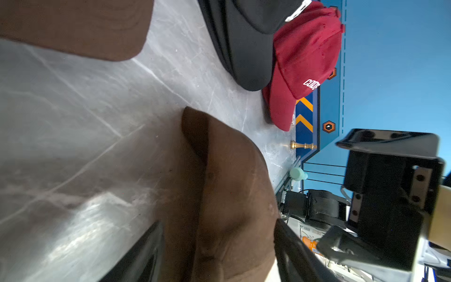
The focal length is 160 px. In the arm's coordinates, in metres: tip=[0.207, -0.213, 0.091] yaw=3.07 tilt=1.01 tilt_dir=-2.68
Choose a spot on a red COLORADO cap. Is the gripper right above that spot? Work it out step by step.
Red COLORADO cap: pixel (307, 40)
Going straight down, the gripper lands at: (148, 197)
Gap right in the image ≈ 0.252 m
Gap up in the image ≈ 0.214 m
Image right, in the arm's axes = (cos(yaw), sin(yaw)) = (cos(3.07), sin(3.07)) = (-0.997, 0.072)
Image up, in the arm's axes = (-sin(yaw), cos(yaw)) = (-0.072, -0.997)
Move = gap right × image right + gap up × image up = 0.252 × (-0.997, 0.072) + 0.214 × (-0.072, -0.997) = (-0.267, -0.195) m
New position = tip + move = (0.207, -0.213) + (-0.267, -0.195) = (-0.060, -0.408) m
Length of the move = √((-0.267)² + (-0.195)²) = 0.331 m
Lined up (within 0.02 m)? 0.331 ≥ 0.02, so no
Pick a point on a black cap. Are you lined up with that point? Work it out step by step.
Black cap: pixel (243, 22)
Going straight down, the gripper lands at: (148, 197)
Gap right in the image ≈ 0.100 m
Gap up in the image ≈ 0.182 m
Image right, in the arm's axes = (cos(yaw), sin(yaw)) = (cos(3.07), sin(3.07)) = (-0.997, 0.072)
Image up, in the arm's axes = (-sin(yaw), cos(yaw)) = (-0.072, -0.997)
Move = gap right × image right + gap up × image up = 0.100 × (-0.997, 0.072) + 0.182 × (-0.072, -0.997) = (-0.113, -0.174) m
New position = tip + move = (0.207, -0.213) + (-0.113, -0.174) = (0.094, -0.387) m
Length of the move = √((-0.113)² + (-0.174)²) = 0.207 m
Lined up (within 0.02 m)? 0.207 ≥ 0.02, so no
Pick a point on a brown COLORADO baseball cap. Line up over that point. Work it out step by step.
Brown COLORADO baseball cap: pixel (96, 28)
Going straight down, the gripper lands at: (148, 197)
Gap right in the image ≈ -0.045 m
Gap up in the image ≈ 0.108 m
Image right, in the arm's axes = (cos(yaw), sin(yaw)) = (cos(3.07), sin(3.07)) = (-0.997, 0.072)
Image up, in the arm's axes = (-sin(yaw), cos(yaw)) = (-0.072, -0.997)
Move = gap right × image right + gap up × image up = -0.045 × (-0.997, 0.072) + 0.108 × (-0.072, -0.997) = (0.037, -0.111) m
New position = tip + move = (0.207, -0.213) + (0.037, -0.111) = (0.244, -0.324) m
Length of the move = √(0.037² + (-0.111)²) = 0.117 m
Lined up already (within 0.02 m)? 0.117 ≥ 0.02, so no
